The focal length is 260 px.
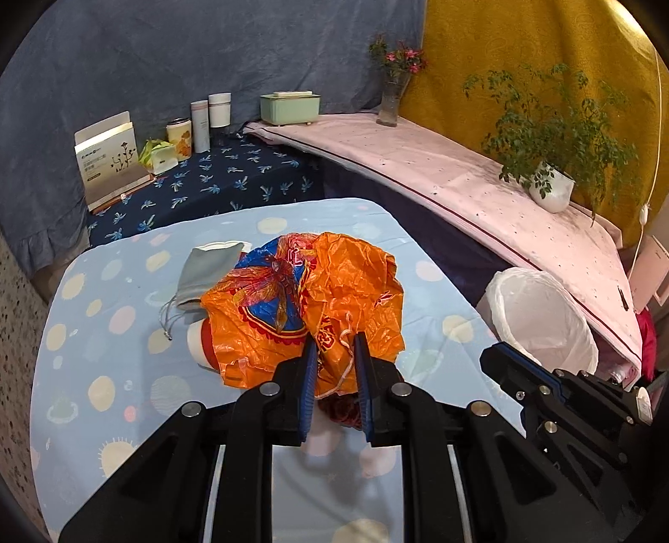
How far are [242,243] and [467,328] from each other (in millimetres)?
312

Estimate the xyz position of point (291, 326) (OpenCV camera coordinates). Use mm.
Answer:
(-21, 27, 128)

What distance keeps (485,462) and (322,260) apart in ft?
0.362

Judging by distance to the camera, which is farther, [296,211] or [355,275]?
[296,211]

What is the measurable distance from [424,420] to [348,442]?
0.181m

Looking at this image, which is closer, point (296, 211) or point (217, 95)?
point (296, 211)

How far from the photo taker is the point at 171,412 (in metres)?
0.195

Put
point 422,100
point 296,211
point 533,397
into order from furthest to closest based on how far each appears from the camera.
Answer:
1. point 422,100
2. point 296,211
3. point 533,397

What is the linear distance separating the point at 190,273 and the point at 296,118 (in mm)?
759

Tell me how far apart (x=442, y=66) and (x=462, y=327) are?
3.632 feet

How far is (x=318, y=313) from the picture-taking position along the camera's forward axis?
0.384ft

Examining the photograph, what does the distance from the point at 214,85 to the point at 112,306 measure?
2.630 ft

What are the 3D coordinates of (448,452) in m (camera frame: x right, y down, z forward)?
(0.029, 0.046, 0.050)

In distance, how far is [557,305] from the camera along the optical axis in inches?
14.57

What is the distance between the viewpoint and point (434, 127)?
1044mm

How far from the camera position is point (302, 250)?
0.131m

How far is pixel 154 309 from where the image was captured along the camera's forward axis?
0.278 metres

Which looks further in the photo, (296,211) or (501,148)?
(501,148)

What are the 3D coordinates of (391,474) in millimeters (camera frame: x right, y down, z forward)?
(51, 185, 179)

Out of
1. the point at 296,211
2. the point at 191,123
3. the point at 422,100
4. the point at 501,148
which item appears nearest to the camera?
the point at 296,211

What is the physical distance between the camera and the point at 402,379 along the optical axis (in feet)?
0.283

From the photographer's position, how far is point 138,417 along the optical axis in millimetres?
180

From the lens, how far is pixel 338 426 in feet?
0.699
